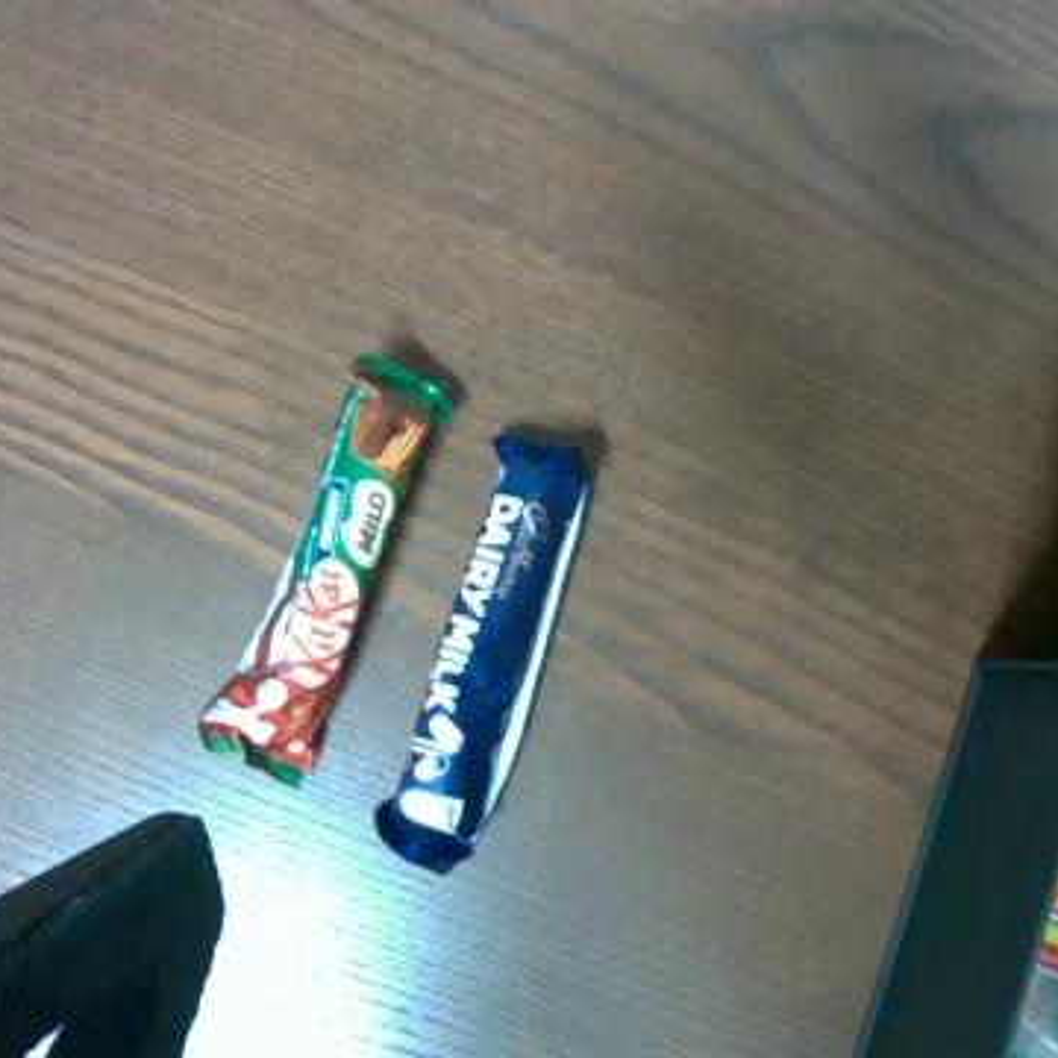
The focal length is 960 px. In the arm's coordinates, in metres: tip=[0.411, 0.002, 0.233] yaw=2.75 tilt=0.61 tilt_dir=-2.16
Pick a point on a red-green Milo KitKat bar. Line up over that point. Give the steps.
Red-green Milo KitKat bar: at (265, 715)
Where the gripper would land: (551, 721)
Error right in the picture ≈ -0.091 m
Error up in the picture ≈ 0.003 m
Picture right, in the arm's axes = (cos(yaw), sin(yaw)) = (cos(2.75), sin(2.75)) = (-0.924, 0.382)
Picture up, in the arm's axes = (-sin(yaw), cos(yaw)) = (-0.382, -0.924)
Move = error right × picture right + error up × picture up = -0.091 × (-0.924, 0.382) + 0.003 × (-0.382, -0.924) = (0.083, -0.038) m
Goal = tip + move = (0.411, 0.002) + (0.083, -0.038) = (0.494, -0.036) m
Length of the move = √(0.083² + (-0.038)²) = 0.091 m
Lined up to begin with (within 0.02 m)? 0.091 ≥ 0.02, so no
